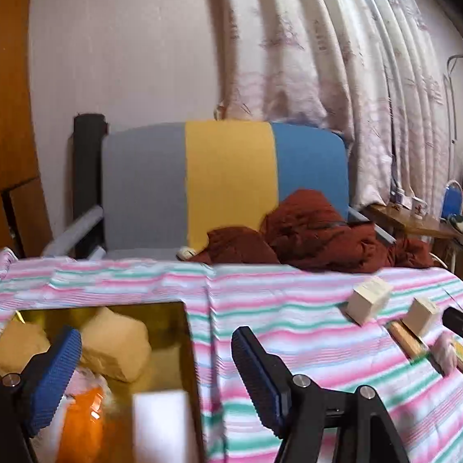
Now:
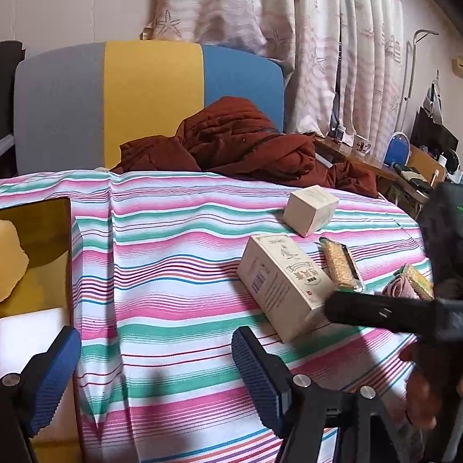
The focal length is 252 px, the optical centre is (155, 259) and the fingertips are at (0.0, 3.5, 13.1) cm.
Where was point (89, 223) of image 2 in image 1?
[194, 318]
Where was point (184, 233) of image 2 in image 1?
[270, 331]
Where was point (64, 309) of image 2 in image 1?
[187, 392]
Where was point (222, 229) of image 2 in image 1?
[299, 325]
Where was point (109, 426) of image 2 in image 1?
out of view
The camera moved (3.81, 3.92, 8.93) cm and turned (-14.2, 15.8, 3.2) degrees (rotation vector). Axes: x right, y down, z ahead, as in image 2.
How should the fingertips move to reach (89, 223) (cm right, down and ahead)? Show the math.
Same point in image 1: (194, 318)
Lens distortion: too large to triangulate
Estimated depth ≈ 30.9 cm
Right of the camera ≈ -8.4 cm
Down from the camera ≈ -4.6 cm
From the fingertips = (right, down, depth) - fingertips = (-8.4, -4.6, 30.9) - (0.0, 3.5, 13.1) = (-8.4, -8.1, 17.8) cm
Between the fingers? no
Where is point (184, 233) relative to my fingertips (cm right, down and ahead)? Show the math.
Same point in image 1: (270, 331)
Lens distortion: too large to triangulate
Estimated depth ≈ 28.7 cm
Right of the camera = (x - centre x) × depth / focal length = (184 - 155) × 28.7 / 252 = 3.3 cm
Down from the camera = (y - centre y) × depth / focal length = (233 - 259) × 28.7 / 252 = -3.0 cm
From the fingertips = (right, down, depth) - fingertips = (3.3, -3.0, 28.7) - (0.0, 3.5, 13.1) = (3.3, -6.5, 15.6) cm
Between the fingers? no
